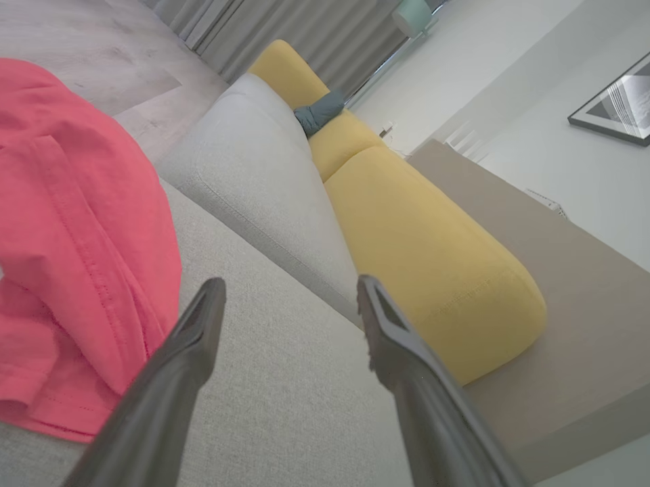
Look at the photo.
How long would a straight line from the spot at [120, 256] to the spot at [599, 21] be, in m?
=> 2.498 m
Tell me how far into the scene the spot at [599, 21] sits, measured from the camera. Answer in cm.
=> 179.4 cm
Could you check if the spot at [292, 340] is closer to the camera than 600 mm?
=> yes
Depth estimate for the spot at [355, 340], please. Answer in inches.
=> 20.5 in
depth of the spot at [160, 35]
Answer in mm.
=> 2567 mm
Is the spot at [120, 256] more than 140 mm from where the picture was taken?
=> yes
